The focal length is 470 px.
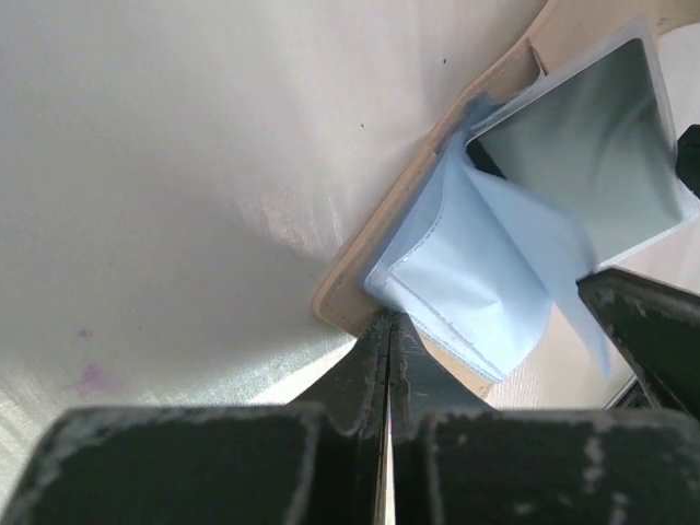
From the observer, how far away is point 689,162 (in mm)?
142

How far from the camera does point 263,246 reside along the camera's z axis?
0.116 meters

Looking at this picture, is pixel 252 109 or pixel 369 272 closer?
pixel 252 109

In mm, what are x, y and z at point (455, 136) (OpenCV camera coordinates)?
(32, -38, 138)

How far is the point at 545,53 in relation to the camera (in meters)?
0.148

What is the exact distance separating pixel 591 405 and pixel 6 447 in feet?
1.194

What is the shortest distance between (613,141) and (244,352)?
12.3cm

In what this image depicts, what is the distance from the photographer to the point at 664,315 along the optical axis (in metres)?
0.101

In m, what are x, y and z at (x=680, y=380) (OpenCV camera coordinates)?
(0.080, 0.029, 0.106)

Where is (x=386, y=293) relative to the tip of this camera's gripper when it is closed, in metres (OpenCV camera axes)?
(-0.001, -0.009, -0.008)

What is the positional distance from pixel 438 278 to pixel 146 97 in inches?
3.58

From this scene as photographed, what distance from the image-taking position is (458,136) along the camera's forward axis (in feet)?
0.453

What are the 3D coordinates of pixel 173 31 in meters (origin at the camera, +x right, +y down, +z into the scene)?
(-0.032, -0.042, 0.088)

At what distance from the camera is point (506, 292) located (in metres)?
0.162

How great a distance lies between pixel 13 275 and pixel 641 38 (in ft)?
0.496

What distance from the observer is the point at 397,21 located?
4.53 inches

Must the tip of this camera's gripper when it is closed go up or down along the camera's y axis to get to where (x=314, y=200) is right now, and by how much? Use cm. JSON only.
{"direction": "up", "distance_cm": 3.4}

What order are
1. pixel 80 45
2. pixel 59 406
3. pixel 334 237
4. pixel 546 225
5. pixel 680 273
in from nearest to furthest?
pixel 80 45 → pixel 59 406 → pixel 334 237 → pixel 546 225 → pixel 680 273

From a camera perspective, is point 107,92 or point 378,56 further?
point 378,56

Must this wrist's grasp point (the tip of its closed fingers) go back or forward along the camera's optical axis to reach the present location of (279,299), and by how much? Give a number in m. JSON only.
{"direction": "back", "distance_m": 0.023}

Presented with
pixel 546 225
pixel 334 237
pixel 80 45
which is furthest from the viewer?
pixel 546 225

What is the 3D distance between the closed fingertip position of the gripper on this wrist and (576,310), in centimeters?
7.1

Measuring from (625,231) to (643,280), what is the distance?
0.058m

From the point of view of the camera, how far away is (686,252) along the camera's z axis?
14.09 inches

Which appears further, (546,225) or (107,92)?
(546,225)

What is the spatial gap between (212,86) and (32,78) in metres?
0.029

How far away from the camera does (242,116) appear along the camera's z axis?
0.333 feet
